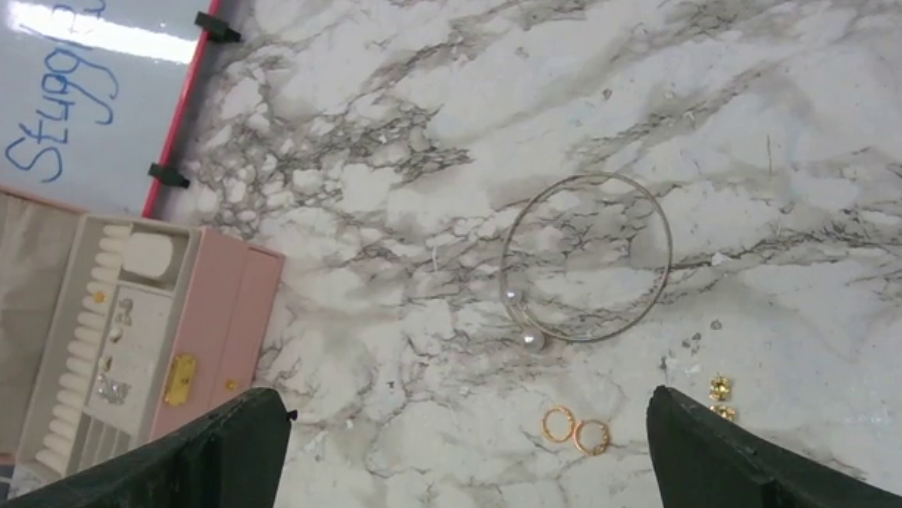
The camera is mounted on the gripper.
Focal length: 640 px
What's the spacing between the jaw tips and the pearl @ <531, 337>?
1) 15.1 cm
2) 24.8 cm
=> 2
Is the gap between the fingertips and the small gold stud @ <718, 387> smaller than 9.6 cm?
1) Yes
2) No
=> 2
